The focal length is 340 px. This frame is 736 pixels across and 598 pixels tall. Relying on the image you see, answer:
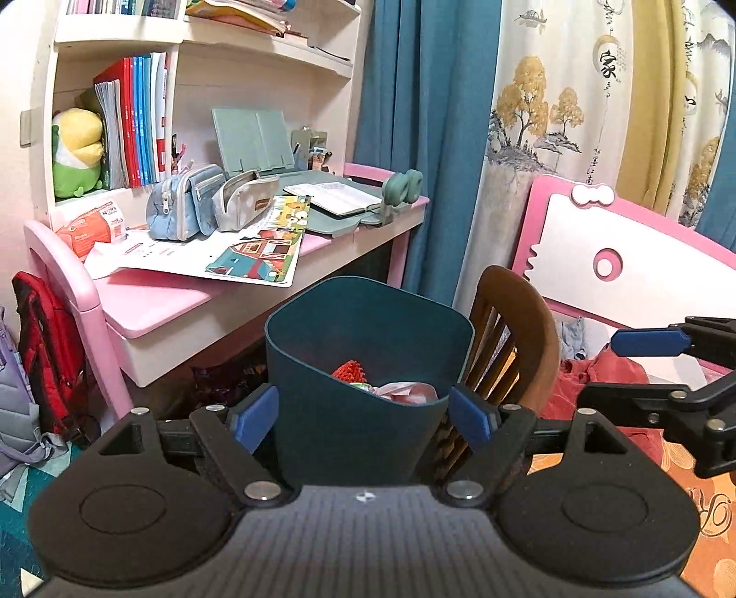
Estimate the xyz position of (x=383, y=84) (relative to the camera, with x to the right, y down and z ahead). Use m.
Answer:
(0.070, -0.825, 1.103)

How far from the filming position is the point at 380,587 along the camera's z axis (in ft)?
0.121

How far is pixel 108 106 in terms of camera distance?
0.452 m

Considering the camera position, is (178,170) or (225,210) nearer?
(225,210)

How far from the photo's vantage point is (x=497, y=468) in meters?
0.066

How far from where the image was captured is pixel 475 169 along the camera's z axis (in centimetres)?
112.2

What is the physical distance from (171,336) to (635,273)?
1.292 metres

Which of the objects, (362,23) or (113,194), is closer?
(113,194)

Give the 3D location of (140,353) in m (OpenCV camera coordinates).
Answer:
(-0.273, 0.059, 0.356)

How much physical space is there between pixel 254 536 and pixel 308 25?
59.27 inches

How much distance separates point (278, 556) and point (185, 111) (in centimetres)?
104.2

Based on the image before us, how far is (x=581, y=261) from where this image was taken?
1.000m

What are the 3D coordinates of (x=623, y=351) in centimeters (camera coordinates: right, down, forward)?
(17.2, 3.1, 18.1)

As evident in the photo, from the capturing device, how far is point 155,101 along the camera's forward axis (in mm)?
520

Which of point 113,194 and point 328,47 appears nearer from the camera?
point 113,194

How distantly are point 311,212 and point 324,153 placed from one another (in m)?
0.612

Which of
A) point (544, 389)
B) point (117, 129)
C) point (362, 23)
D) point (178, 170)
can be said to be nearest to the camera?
point (544, 389)

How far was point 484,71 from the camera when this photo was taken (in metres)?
0.933

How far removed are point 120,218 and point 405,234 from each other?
40.61 inches

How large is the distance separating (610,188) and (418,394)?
989mm

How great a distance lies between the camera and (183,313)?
0.393 meters

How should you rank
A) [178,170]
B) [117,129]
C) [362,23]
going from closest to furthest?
[117,129] < [178,170] < [362,23]

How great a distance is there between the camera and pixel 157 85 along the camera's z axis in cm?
50.3
